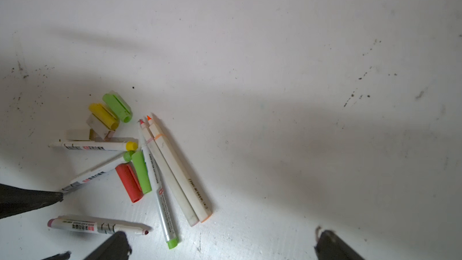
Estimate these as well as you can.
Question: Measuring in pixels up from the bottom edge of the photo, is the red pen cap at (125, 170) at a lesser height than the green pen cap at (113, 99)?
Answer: Yes.

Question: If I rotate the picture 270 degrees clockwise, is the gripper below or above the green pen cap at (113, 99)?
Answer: Above.

